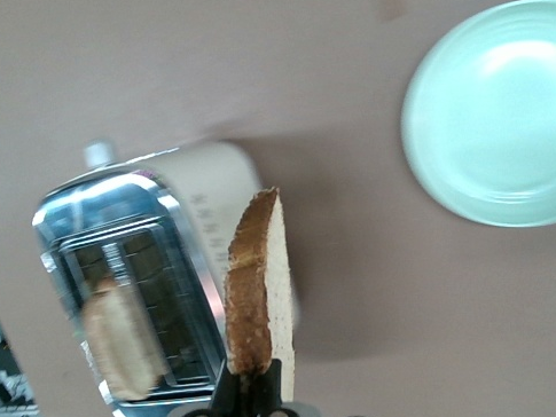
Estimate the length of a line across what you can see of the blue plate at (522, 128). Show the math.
True size ≈ 20.0 cm
Edge pixels: (522, 0), (522, 226)
Apparent size = 226 − 0 = 226 px
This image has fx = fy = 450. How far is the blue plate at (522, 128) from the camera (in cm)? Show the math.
Distance from the camera = focal length × true size / apparent size = 450 × 20.0 / 226 = 39.8 cm
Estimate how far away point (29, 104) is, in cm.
56.5
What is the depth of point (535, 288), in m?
0.453
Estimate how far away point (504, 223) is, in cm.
42.3
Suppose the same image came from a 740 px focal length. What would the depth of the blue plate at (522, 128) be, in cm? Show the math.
Distance from the camera = focal length × true size / apparent size = 740 × 20.0 / 226 = 65.5 cm
